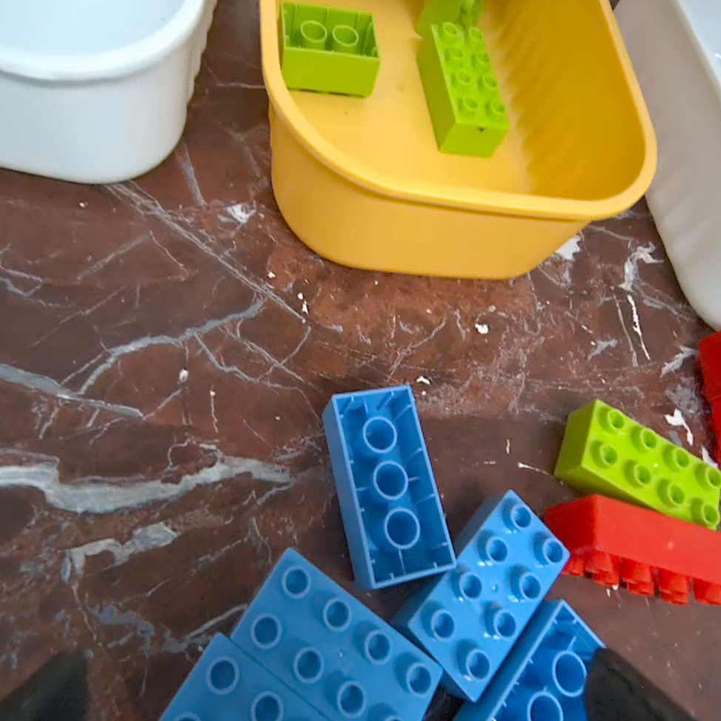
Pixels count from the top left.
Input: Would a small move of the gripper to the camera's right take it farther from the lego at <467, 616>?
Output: no
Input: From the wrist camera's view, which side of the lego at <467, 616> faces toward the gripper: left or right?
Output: left
